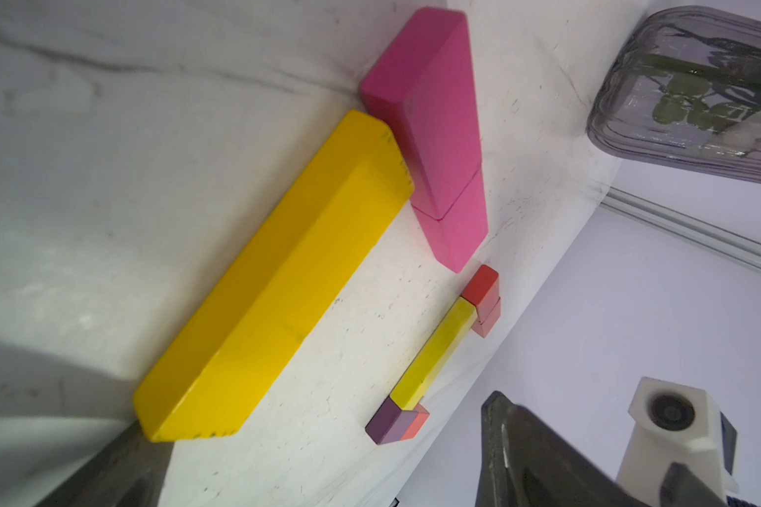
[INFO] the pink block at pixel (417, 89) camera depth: 81 millimetres
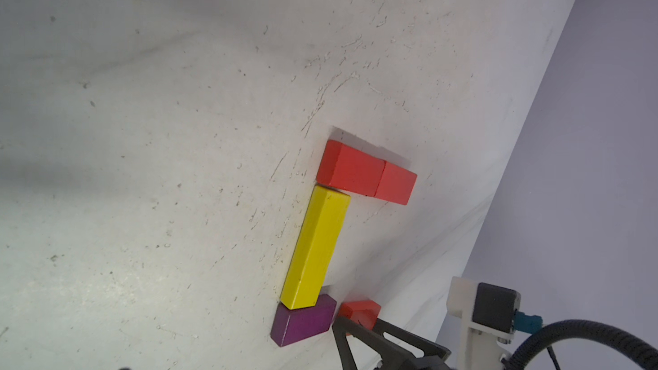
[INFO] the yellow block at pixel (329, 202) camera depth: 218 millimetres
